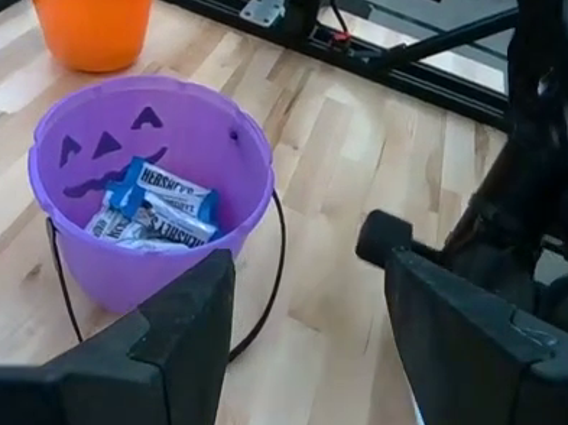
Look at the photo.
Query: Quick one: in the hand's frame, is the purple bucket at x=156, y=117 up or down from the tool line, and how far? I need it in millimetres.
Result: down: 30
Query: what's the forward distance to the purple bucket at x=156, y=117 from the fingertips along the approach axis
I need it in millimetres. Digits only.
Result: 320
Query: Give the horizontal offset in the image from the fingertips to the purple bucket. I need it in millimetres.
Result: left: 112
